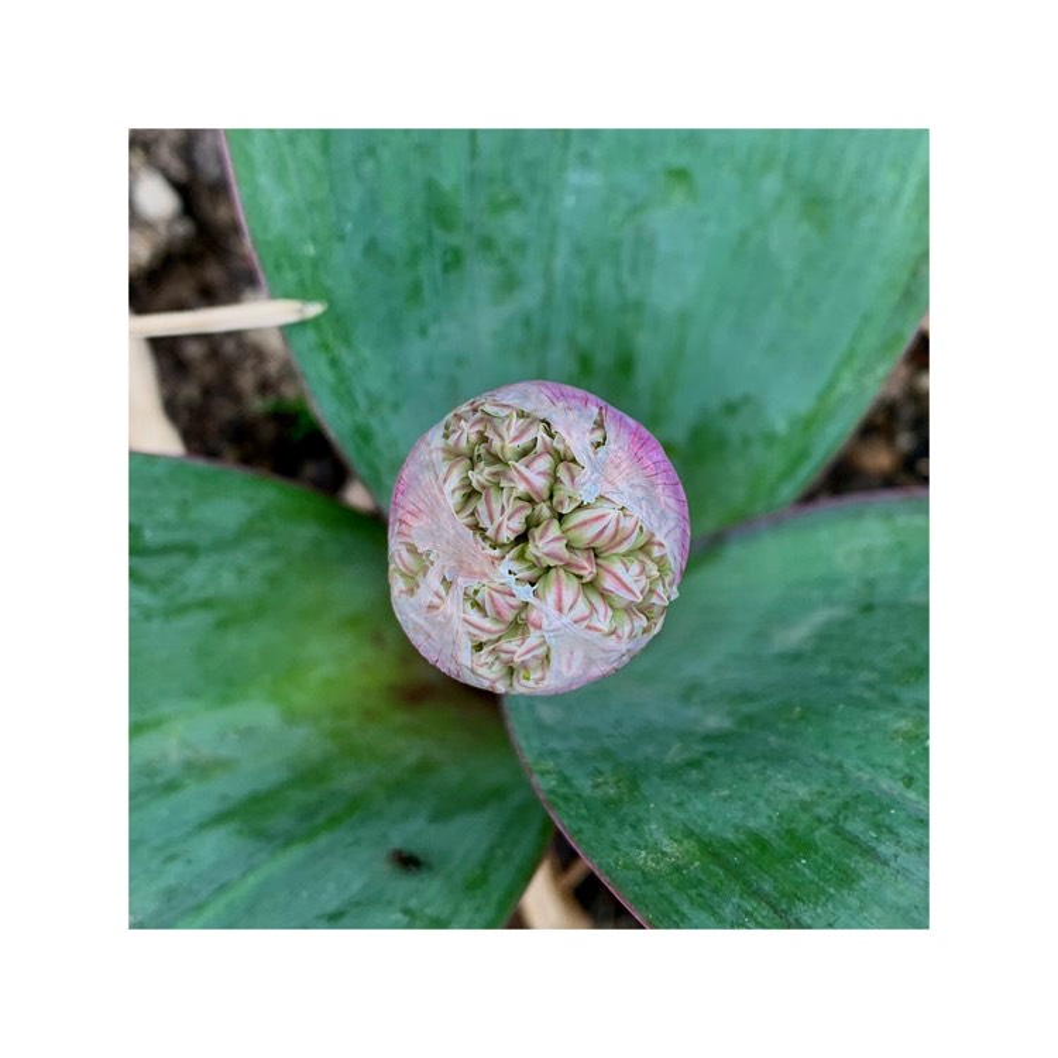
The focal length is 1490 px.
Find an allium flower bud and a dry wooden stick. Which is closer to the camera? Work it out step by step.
Allium flower bud: at (536, 540), depth ≈ 22.2 cm
Dry wooden stick: at (223, 318), depth ≈ 30.5 cm
Depths: 22.2 < 30.5
Closer to the camera: allium flower bud
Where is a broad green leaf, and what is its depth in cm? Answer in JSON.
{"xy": [601, 282], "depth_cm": 26.2}
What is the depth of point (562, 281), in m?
0.262
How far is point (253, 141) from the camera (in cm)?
25.6
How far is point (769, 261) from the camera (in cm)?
26.2
